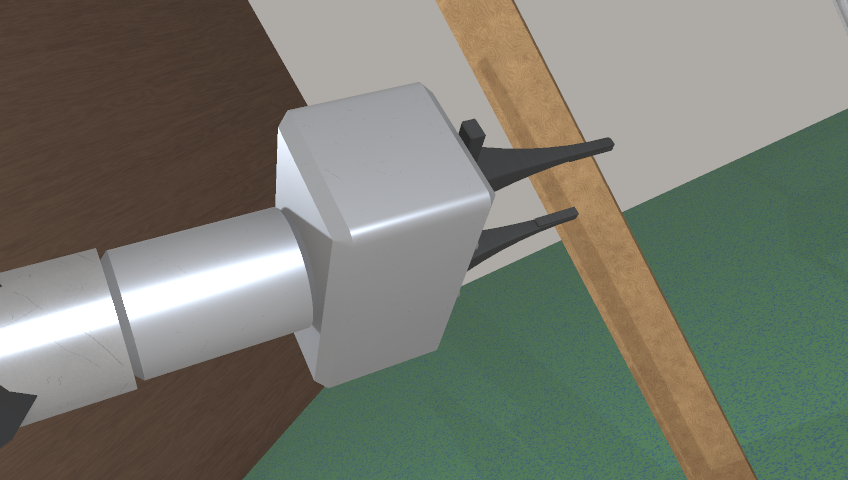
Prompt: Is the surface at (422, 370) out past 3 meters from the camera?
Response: yep

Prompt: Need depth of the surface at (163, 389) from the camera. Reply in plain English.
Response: About 3.43 meters from the camera.

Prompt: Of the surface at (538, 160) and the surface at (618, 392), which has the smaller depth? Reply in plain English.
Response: the surface at (538, 160)

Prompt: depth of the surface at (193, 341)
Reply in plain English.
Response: Looks like 0.28 meters.

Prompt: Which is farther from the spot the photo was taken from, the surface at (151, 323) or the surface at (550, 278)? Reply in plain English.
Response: I think the surface at (550, 278).

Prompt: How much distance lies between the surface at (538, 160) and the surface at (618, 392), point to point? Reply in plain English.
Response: The distance is about 2.36 meters.

